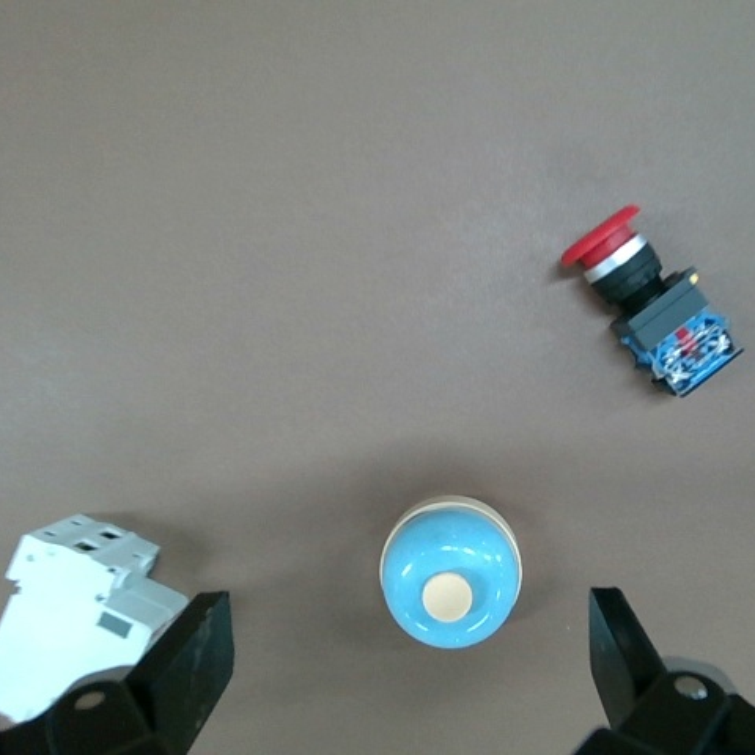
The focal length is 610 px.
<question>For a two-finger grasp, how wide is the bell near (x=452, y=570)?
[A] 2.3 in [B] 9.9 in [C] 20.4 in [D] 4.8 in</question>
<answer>[A] 2.3 in</answer>
